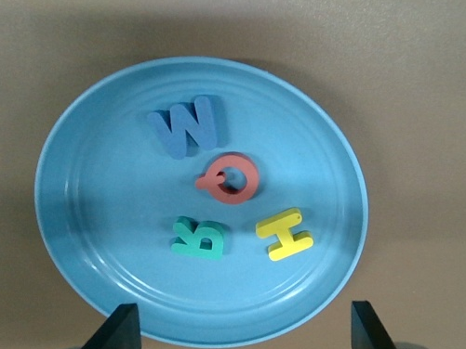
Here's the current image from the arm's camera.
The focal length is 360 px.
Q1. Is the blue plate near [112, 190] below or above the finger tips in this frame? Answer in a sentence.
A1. The blue plate near [112, 190] appears above the finger tips in the frame.

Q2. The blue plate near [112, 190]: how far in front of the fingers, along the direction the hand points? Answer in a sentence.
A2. Counting only the direction the gripper points, the blue plate near [112, 190] is ahead of the jaw tips by 70mm.

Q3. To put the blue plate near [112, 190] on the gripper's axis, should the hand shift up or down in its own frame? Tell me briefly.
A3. Go up.

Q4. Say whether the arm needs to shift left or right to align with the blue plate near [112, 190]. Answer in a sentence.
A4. Compared with the jaws, the blue plate near [112, 190] is off to the left.

